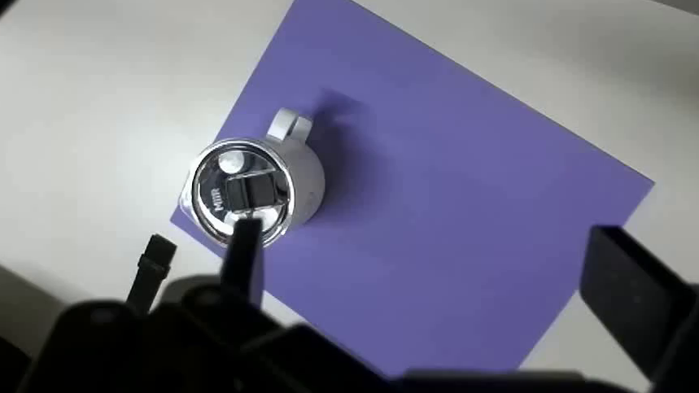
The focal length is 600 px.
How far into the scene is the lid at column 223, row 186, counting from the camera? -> 44.0 centimeters
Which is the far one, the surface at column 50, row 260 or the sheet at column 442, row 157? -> The surface at column 50, row 260
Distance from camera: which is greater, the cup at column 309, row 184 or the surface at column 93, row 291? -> The surface at column 93, row 291
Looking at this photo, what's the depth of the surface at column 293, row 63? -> 52.1 centimeters
